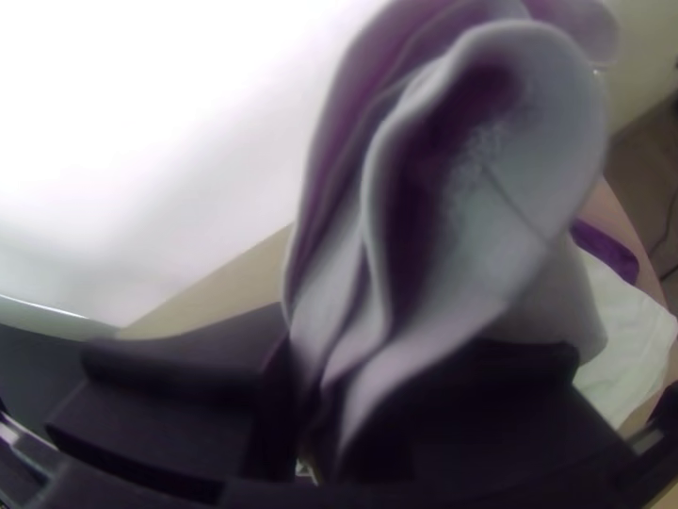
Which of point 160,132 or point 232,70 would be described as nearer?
point 232,70

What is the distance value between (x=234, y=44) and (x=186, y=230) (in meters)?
0.449

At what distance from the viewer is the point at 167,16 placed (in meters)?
0.266

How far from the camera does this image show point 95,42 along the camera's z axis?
9.90 inches

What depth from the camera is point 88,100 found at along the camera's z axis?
31.9cm

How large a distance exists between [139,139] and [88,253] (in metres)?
0.433

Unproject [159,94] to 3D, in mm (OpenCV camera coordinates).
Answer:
(-254, -218, 363)

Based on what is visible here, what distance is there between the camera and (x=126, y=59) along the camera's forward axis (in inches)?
11.58

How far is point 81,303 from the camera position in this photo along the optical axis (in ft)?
2.890

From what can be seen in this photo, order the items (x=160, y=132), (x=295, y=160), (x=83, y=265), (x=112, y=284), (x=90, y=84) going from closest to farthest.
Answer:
(x=90, y=84), (x=160, y=132), (x=295, y=160), (x=83, y=265), (x=112, y=284)

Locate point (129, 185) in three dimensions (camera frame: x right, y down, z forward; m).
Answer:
(-0.387, -0.117, 0.497)

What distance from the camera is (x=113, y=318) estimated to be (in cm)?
103.9

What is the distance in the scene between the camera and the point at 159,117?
397 mm

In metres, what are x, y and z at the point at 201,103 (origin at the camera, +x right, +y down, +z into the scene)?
(-0.200, -0.214, 0.399)

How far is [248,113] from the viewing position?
1.452 ft

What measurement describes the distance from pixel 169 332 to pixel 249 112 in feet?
1.710

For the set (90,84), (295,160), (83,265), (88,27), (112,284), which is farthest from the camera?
(112,284)

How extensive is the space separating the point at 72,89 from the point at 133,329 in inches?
26.92

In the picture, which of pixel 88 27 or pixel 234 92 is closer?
pixel 88 27

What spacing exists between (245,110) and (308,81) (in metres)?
0.105

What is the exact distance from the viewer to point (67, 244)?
58.8 cm

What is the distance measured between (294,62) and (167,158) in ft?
0.879
